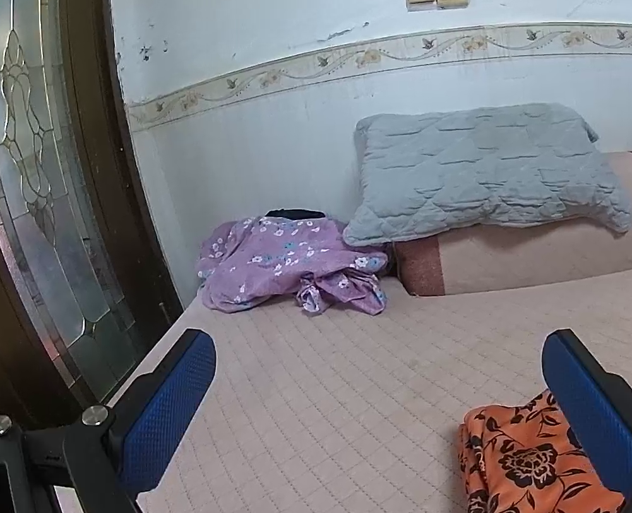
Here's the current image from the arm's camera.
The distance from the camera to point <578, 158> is 67.2 centimetres.
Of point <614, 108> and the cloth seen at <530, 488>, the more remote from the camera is point <614, 108>.
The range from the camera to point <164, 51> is 109.7 centimetres.
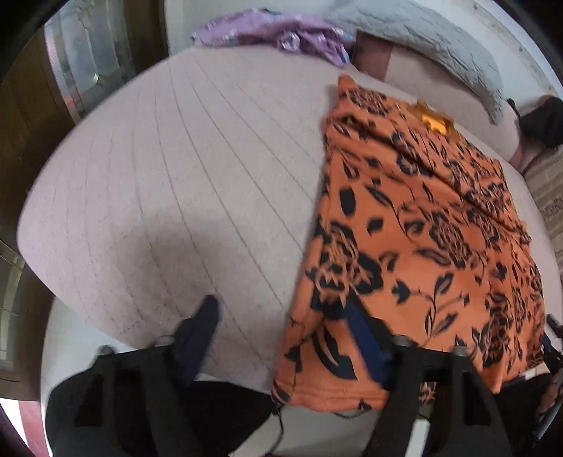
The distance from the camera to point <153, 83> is 28.7 centimetres.
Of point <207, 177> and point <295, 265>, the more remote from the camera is point <207, 177>.
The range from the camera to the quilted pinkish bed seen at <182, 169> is 18.1 centimetres.
